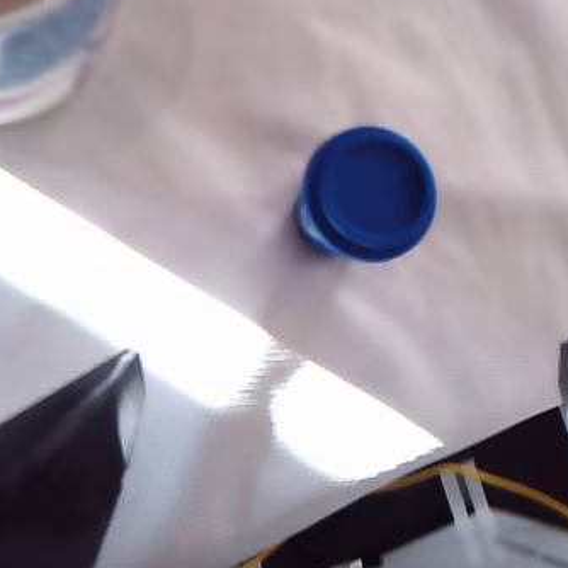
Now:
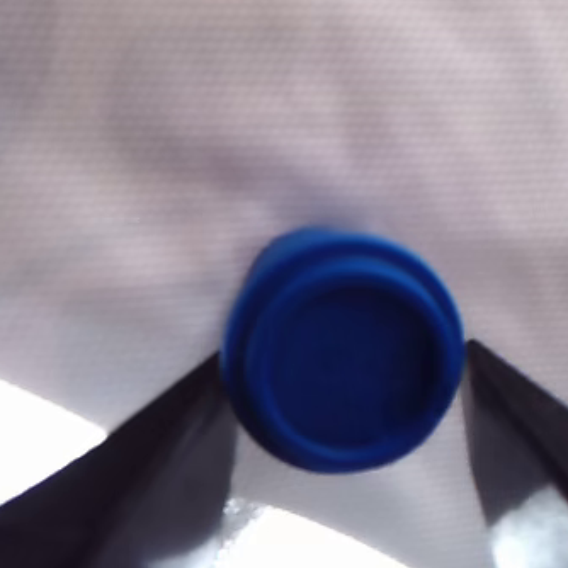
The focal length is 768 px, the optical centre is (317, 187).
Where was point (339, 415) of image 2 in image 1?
[369, 230]
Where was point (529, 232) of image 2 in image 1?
[465, 188]
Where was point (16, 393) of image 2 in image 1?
[154, 273]
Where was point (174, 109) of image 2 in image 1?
[255, 102]
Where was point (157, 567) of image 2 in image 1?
on the gripper
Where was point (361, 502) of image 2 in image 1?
[371, 370]
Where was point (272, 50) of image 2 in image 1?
[310, 72]
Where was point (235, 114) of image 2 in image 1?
[289, 107]
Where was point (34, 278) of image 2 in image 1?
[171, 197]
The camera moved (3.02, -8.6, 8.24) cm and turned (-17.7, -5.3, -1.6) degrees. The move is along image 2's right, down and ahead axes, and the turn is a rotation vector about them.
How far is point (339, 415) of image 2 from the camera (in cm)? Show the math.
In image 1: (369, 230)
Lens distortion: small
With the camera's turn undone = (369, 230) rotated by (17.7, 5.3, 1.6) degrees = (447, -10)
Disparity in y = -10 - 415 = -425 px
Pixels from centre = -10 - 187 = -197 px
Depth = (focal length * move down - pixels from centre * move ahead) / disparity = (768 * (-8.6) - (-197) * 8.24) / (-425) = (-6604.8 - (-1623.28)) / (-425) = -4981.52 / (-425) = 11.7 cm
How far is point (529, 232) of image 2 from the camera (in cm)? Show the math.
In image 1: (465, 188)
Lens distortion: small
With the camera's turn undone = (465, 188) rotated by (17.7, 5.3, 1.6) degrees = (553, -54)
Disparity in y = -54 - 232 = -286 px
Pixels from centre = -54 - 187 = -241 px
Depth = (focal length * move down - pixels from centre * move ahead) / disparity = (768 * (-8.6) - (-241) * 8.24) / (-286) = (-6604.8 - (-1985.84)) / (-286) = -4618.96 / (-286) = 16.2 cm
